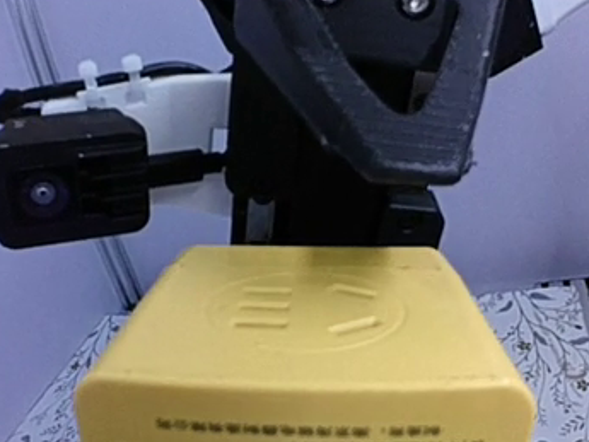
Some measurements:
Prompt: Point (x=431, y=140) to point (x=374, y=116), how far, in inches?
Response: 0.4 in

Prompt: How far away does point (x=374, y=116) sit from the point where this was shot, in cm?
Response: 9.4 cm

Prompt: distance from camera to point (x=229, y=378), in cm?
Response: 6.8 cm

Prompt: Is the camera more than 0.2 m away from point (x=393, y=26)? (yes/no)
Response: no

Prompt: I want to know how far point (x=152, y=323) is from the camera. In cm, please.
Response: 8.2 cm

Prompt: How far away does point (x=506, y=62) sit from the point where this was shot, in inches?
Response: 10.1 in

